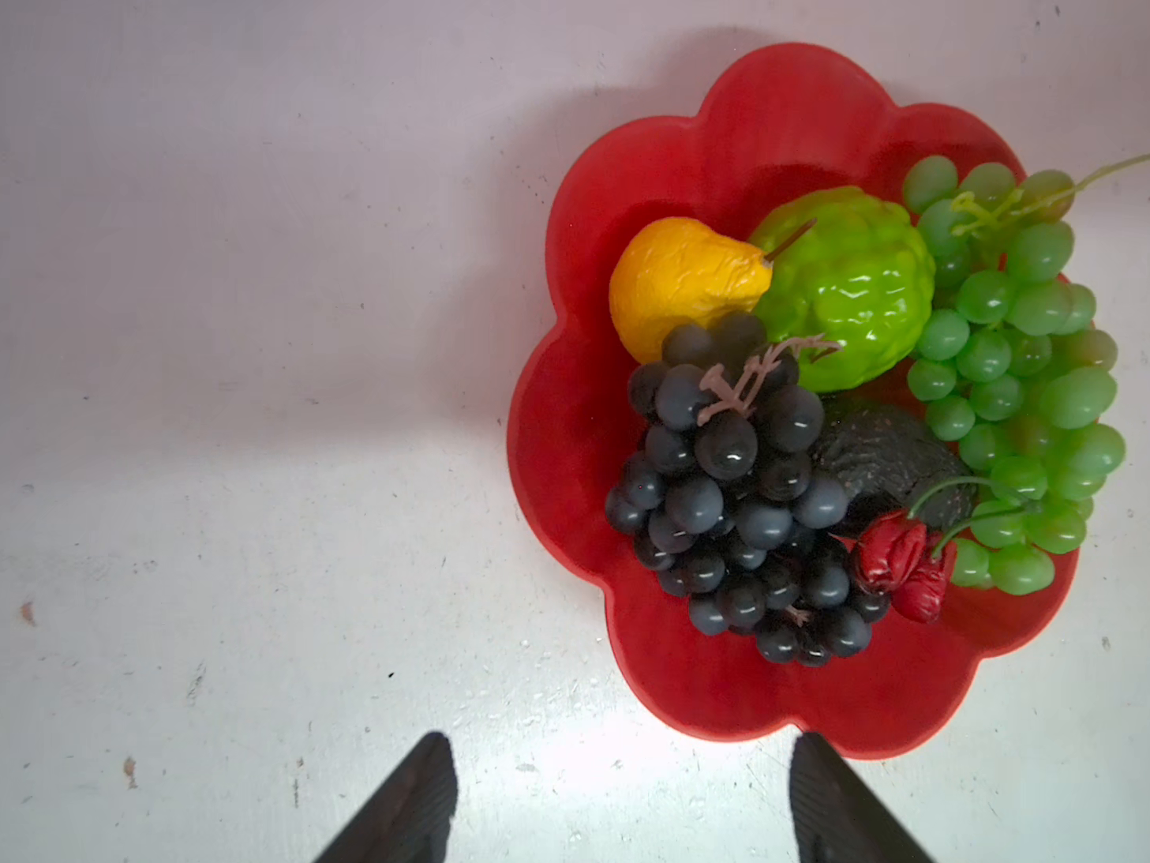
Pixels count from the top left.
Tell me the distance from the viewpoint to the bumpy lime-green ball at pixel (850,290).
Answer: 18 cm
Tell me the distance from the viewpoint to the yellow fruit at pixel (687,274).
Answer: 18 cm
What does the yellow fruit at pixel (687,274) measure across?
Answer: 5 cm
